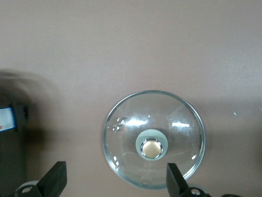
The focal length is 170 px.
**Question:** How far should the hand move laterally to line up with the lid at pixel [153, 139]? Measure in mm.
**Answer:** Right by 62 mm.

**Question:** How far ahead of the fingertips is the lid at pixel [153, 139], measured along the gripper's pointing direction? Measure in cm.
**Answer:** Approx. 18.9 cm.

